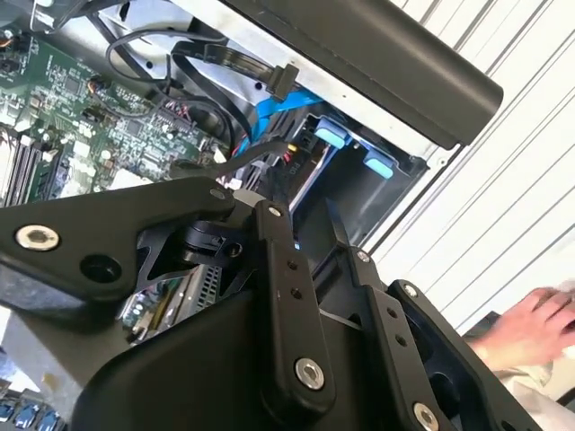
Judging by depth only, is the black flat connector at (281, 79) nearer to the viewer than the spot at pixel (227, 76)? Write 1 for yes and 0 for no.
1
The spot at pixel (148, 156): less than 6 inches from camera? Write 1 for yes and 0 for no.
0
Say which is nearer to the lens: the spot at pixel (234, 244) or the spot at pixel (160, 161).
the spot at pixel (234, 244)
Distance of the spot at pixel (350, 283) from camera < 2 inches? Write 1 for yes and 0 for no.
0
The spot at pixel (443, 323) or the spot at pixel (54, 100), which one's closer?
the spot at pixel (443, 323)
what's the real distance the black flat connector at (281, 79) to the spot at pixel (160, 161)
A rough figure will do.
about 9 inches
